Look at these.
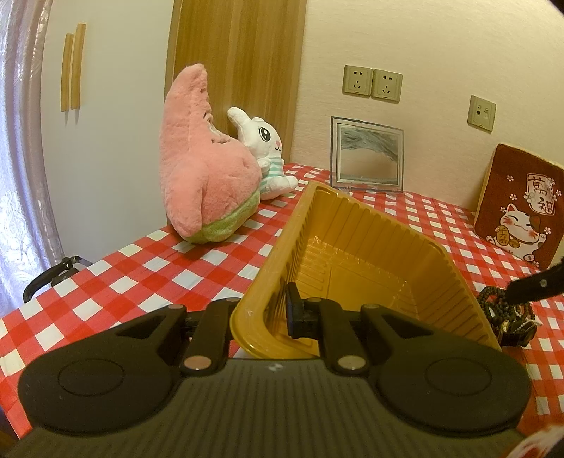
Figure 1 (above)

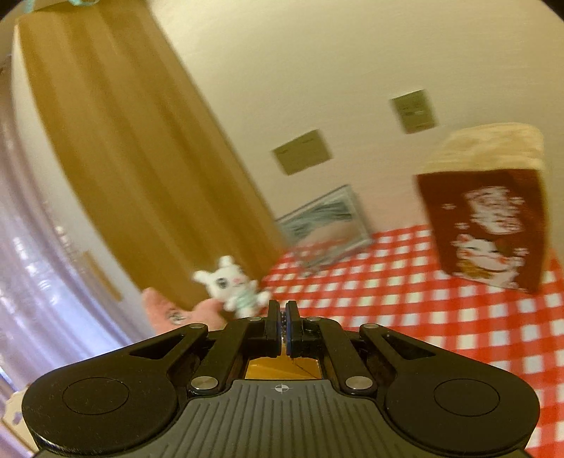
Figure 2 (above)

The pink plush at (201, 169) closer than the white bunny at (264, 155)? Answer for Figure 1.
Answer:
Yep.
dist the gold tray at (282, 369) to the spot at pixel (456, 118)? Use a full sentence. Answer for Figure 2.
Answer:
Measured in 3D, the distance from the gold tray at (282, 369) to the spot at pixel (456, 118) is 0.637 metres.
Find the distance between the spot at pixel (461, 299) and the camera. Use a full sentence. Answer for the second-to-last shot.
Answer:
The spot at pixel (461, 299) appears at a camera distance of 0.204 metres.
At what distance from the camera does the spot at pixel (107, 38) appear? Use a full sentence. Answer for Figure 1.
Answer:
From where the picture was taken, the spot at pixel (107, 38) is about 0.349 metres away.
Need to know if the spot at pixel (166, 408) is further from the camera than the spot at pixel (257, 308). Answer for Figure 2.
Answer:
Nope.
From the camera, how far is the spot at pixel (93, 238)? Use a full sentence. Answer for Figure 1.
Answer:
The camera is separated from the spot at pixel (93, 238) by 0.612 metres.
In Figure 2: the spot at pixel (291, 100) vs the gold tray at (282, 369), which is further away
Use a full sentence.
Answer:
For the spot at pixel (291, 100) versus the gold tray at (282, 369), the deeper object is the spot at pixel (291, 100).
